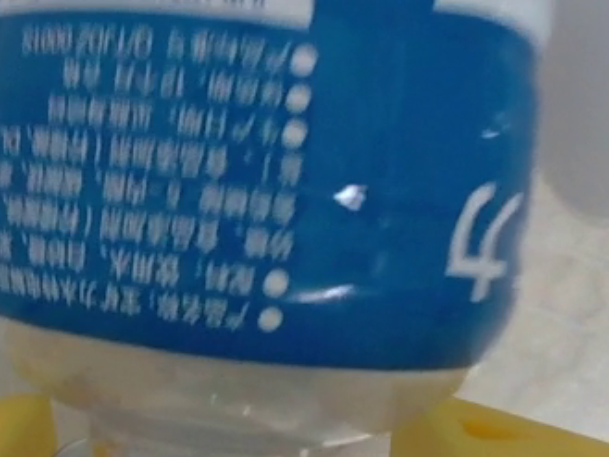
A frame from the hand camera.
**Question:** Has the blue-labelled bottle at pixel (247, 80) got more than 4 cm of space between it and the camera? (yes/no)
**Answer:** yes

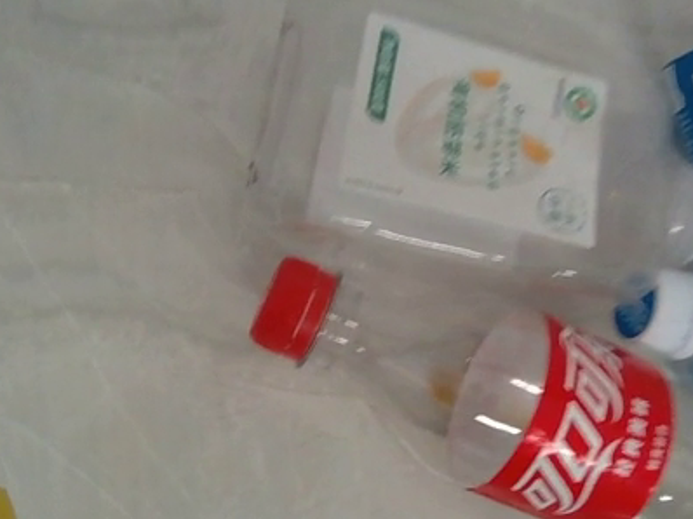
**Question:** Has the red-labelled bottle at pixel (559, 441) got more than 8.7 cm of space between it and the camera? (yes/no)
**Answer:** yes

